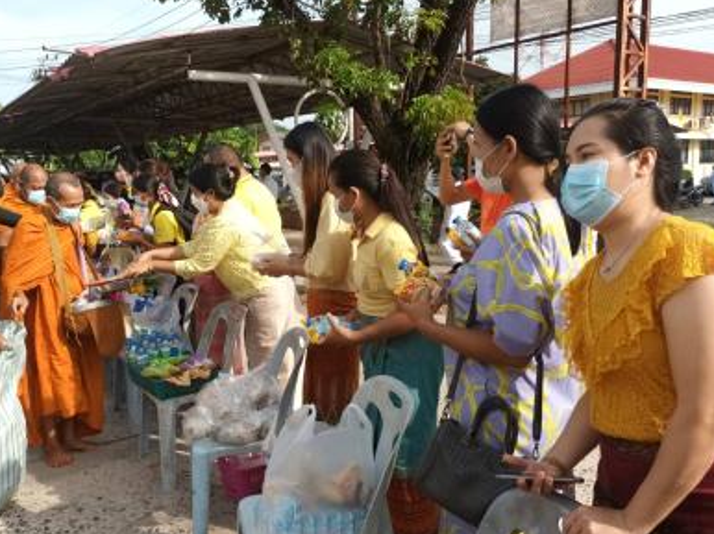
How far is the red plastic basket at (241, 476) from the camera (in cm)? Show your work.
Opposite edges: (217, 468), (266, 468)
Real size ≈ 20.5 cm
Size in the image = 266 - 217 = 49 px
Focal length ≈ 690 px
Distance = focal length · real size / size in the image = 690 · 20.5 / 49 = 288.7 cm
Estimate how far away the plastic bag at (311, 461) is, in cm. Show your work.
Opposite edges: (268, 460), (374, 459)
Real size ≈ 29.8 cm
Size in the image = √((374 - 268)² + (460 - 459)²) = 106 px
Distance = focal length · real size / size in the image = 690 · 29.8 / 106 = 194.0 cm
